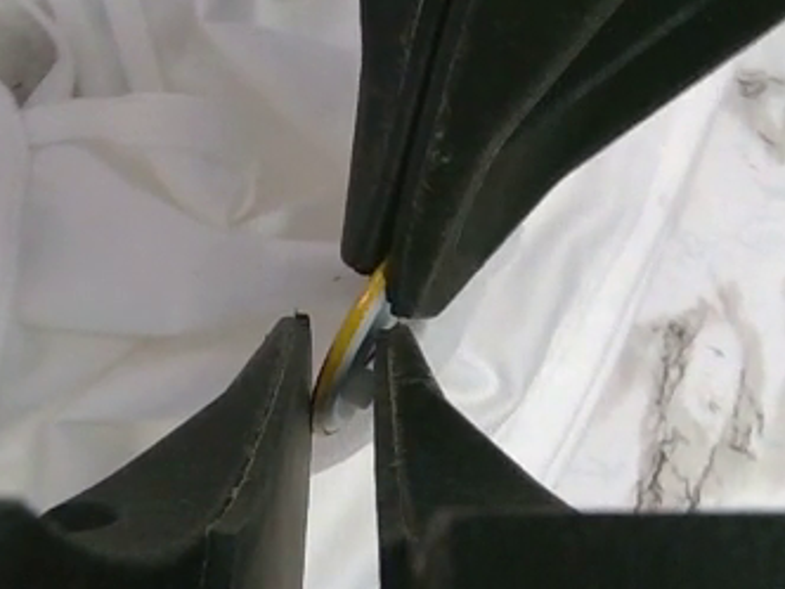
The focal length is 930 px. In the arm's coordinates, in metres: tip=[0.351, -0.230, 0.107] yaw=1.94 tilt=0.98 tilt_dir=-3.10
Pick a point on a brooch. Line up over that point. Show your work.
Brooch: pixel (355, 329)
Where the gripper would land: (205, 312)
Offset right in the picture ≈ -0.005 m, after correcting for the viewing angle (in raw pixels, the point is right of the landing spot)
Offset up in the picture ≈ 0.004 m
Picture right, in the arm's axes = (cos(yaw), sin(yaw)) = (cos(1.94), sin(1.94)) = (-0.361, 0.933)
Picture up, in the arm's axes = (-sin(yaw), cos(yaw)) = (-0.933, -0.361)
Move = offset right × picture right + offset up × picture up = -0.005 × (-0.361, 0.933) + 0.004 × (-0.933, -0.361) = (-0.002, -0.006) m
Goal = tip + move = (0.351, -0.230) + (-0.002, -0.006) = (0.349, -0.236) m
Length of the move = √((-0.002)² + (-0.006)²) = 0.006 m
Already lined up (within 0.02 m)? 0.006 < 0.02, so yes
